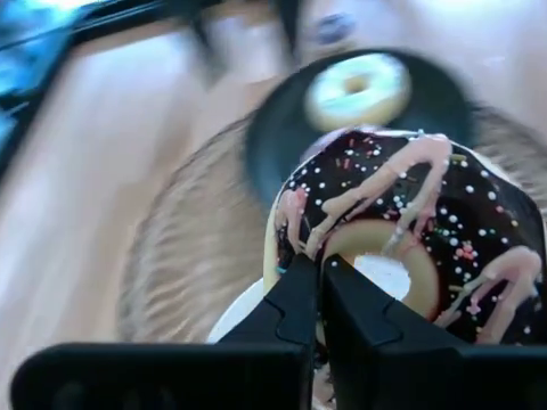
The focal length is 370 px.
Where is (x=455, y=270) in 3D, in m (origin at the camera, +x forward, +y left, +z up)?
(0.102, -0.052, -0.019)

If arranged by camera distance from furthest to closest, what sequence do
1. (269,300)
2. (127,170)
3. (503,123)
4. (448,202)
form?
(127,170) > (503,123) > (448,202) > (269,300)

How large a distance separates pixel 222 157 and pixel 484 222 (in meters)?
0.307

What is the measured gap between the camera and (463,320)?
10.0cm

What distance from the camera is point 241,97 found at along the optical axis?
0.431 meters

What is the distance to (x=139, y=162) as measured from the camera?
0.436 metres

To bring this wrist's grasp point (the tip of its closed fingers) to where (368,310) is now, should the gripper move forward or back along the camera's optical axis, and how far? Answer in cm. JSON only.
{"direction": "back", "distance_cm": 3.9}

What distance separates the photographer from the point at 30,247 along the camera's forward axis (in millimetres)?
426

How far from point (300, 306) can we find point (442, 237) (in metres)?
0.056

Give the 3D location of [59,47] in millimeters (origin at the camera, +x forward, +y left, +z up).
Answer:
(637, 364, 269)

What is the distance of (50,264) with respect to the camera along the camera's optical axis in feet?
1.312

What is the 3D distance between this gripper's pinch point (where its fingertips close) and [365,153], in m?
0.041

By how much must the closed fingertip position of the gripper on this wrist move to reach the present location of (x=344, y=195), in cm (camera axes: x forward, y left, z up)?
(0.3, -0.8, 2.3)

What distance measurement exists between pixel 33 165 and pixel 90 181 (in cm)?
12.8

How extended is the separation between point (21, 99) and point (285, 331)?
2.195 ft

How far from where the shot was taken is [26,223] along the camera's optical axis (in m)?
0.450

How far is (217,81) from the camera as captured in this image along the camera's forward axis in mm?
463

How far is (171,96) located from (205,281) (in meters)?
0.275

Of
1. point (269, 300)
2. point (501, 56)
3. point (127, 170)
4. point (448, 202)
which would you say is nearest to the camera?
point (269, 300)

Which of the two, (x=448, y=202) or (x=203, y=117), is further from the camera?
(x=203, y=117)

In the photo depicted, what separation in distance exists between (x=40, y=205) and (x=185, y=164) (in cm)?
20.3

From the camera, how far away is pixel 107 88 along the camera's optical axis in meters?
0.546

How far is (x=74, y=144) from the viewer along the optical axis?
0.502 meters

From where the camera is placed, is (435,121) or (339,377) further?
(435,121)

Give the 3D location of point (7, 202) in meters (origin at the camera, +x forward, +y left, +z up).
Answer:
(0.487, 0.347, 0.004)

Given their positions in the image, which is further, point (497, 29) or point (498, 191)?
point (497, 29)

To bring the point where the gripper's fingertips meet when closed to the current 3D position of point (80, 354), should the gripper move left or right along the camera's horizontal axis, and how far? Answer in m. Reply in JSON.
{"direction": "left", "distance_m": 0.032}
